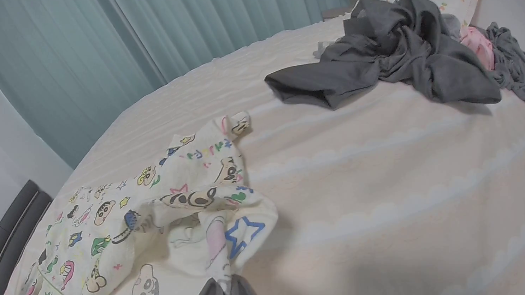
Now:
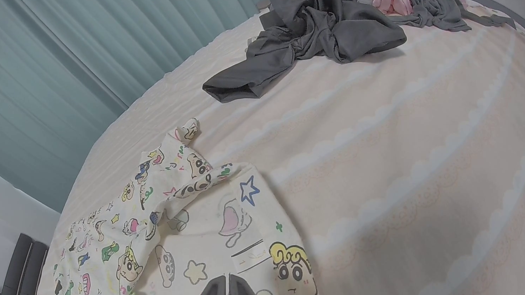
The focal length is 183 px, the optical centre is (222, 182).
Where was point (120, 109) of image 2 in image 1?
[159, 83]
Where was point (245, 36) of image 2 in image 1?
[311, 39]
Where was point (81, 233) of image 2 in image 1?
[83, 203]
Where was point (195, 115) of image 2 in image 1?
[246, 108]
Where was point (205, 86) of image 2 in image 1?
[268, 79]
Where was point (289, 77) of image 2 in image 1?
[370, 96]
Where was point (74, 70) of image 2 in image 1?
[121, 33]
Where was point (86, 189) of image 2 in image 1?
[103, 156]
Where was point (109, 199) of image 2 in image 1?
[124, 176]
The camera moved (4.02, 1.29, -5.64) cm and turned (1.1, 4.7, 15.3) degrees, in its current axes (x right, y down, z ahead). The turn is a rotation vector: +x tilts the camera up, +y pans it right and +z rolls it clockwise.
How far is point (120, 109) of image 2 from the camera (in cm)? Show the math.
In image 1: (159, 83)
Lens distortion: too large to triangulate
Depth ≈ 130.8 cm
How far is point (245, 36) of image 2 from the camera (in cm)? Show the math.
In image 1: (311, 39)
Lens distortion: too large to triangulate
Depth ≈ 58.6 cm
